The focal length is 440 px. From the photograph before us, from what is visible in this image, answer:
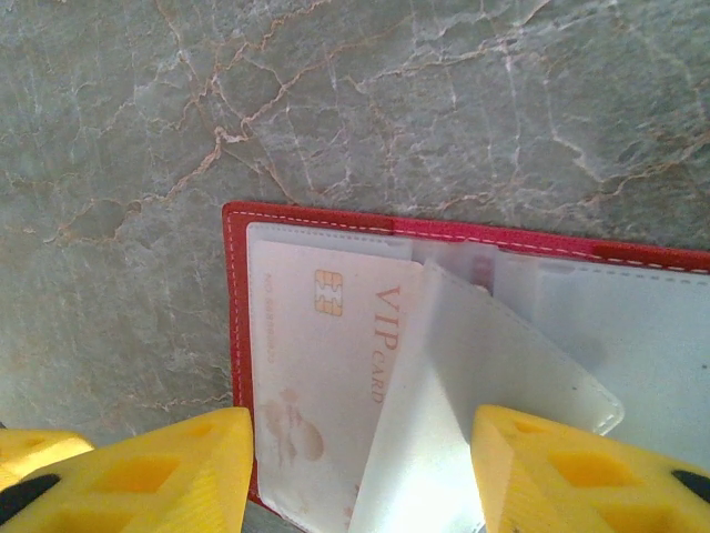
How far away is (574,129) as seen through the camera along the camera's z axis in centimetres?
8.1

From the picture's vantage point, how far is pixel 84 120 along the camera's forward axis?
0.576 ft

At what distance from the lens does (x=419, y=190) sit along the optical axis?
0.329 ft

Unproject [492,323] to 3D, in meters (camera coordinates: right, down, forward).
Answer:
(0.028, 0.013, 0.093)

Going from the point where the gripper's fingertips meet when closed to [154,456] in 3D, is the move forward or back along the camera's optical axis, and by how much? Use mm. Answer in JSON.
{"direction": "back", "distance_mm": 22}

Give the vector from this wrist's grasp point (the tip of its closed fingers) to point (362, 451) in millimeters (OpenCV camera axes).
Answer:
(0, 16, 24)

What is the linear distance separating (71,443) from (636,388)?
0.561 ft

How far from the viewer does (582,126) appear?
3.13 inches

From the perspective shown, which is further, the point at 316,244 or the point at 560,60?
the point at 316,244

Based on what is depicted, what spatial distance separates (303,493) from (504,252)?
0.10 metres

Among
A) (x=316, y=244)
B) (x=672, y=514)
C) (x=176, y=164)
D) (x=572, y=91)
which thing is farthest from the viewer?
(x=176, y=164)

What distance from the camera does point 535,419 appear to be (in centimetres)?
8.1

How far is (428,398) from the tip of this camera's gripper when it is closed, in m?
0.02

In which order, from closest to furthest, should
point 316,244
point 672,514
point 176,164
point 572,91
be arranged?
point 672,514, point 572,91, point 316,244, point 176,164

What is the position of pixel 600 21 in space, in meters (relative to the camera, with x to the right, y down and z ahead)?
(0.042, -0.042, 0.075)

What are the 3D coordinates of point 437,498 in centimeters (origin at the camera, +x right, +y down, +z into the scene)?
(1.9, 5.7, 10.4)

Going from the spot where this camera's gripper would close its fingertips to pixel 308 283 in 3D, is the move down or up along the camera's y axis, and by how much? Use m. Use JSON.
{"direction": "up", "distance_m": 0.029}

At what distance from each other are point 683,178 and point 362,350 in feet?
0.25

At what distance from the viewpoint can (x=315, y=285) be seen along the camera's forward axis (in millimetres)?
119

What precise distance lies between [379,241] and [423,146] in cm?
2.5

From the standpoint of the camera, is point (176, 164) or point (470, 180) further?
point (176, 164)

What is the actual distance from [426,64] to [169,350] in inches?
5.76

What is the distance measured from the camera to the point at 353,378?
0.12 meters

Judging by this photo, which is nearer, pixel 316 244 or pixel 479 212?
pixel 479 212

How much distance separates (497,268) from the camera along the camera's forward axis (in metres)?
0.09

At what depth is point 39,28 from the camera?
7.08 inches

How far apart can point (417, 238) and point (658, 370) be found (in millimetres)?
54
